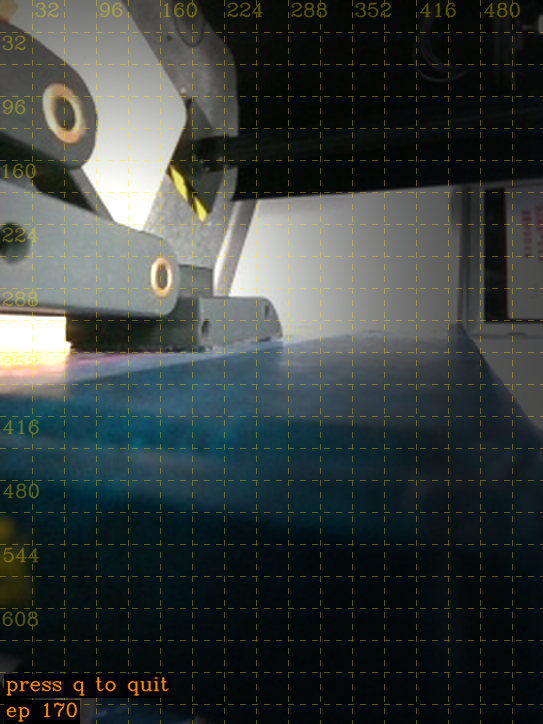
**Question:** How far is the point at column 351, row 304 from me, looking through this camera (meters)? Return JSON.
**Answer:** {"estimate_m": 1.64}

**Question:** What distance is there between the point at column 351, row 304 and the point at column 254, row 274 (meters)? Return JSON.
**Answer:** {"estimate_m": 0.43}

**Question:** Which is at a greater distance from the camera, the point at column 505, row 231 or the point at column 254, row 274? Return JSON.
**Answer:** {"estimate": "point at column 254, row 274"}

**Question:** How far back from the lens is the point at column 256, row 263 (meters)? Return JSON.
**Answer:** {"estimate_m": 1.89}

